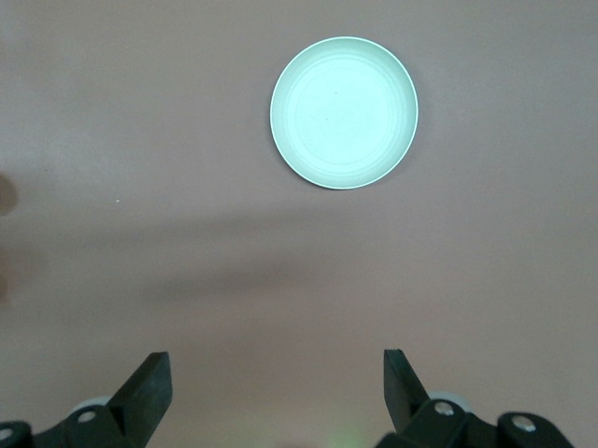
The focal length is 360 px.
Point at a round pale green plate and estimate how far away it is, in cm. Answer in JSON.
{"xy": [343, 107], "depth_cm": 56.3}
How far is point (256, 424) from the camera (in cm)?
67.2
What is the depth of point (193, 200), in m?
0.601
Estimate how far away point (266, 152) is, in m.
0.583
